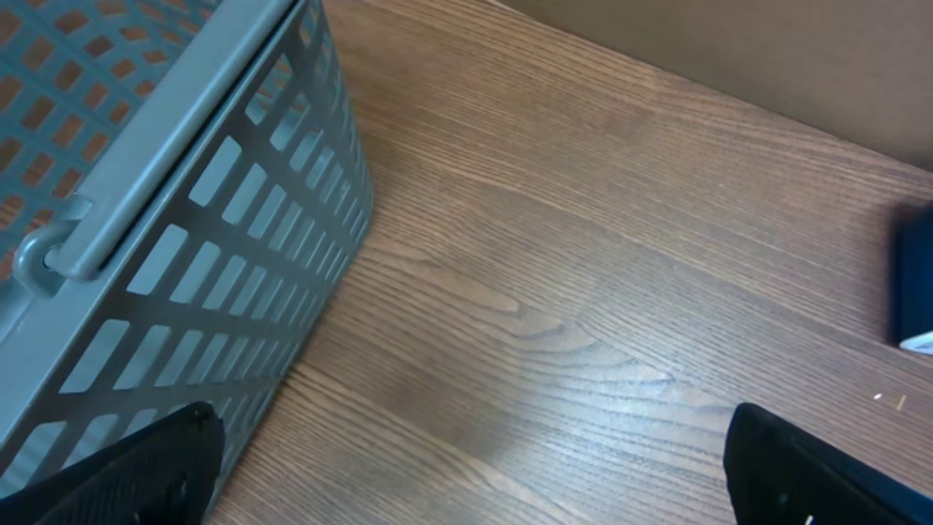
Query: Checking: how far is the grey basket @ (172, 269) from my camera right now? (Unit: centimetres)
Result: 16.1
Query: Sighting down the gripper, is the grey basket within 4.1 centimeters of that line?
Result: No
